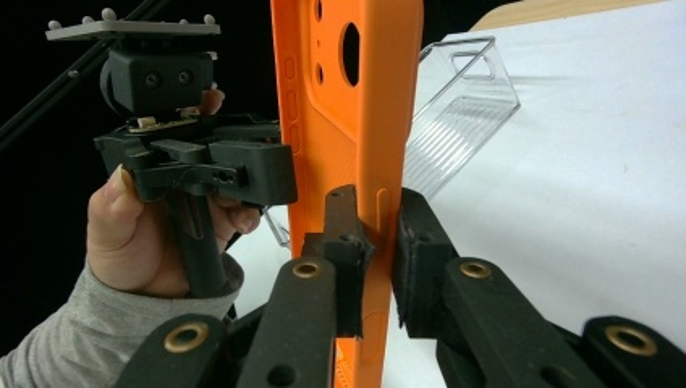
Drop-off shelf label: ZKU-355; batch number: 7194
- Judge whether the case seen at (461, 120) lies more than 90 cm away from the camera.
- no
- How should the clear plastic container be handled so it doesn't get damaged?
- Gently, without squeezing or dropping it
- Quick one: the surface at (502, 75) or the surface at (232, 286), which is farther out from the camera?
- the surface at (502, 75)
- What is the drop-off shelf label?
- ZKU-355
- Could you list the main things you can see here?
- Orange phone case, clear bin, black grippers, hand, white table
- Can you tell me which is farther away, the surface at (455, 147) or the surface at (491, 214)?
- the surface at (455, 147)
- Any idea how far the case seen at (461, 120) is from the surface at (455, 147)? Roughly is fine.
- 4 cm
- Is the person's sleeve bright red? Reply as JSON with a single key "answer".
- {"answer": "no"}
